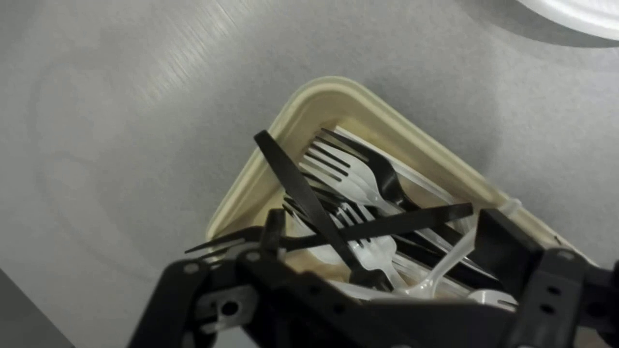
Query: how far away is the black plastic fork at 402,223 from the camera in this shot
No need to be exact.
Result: 216 millimetres
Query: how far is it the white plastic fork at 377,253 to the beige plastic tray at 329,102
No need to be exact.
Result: 101 millimetres
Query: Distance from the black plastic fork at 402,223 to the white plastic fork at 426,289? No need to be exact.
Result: 50 millimetres
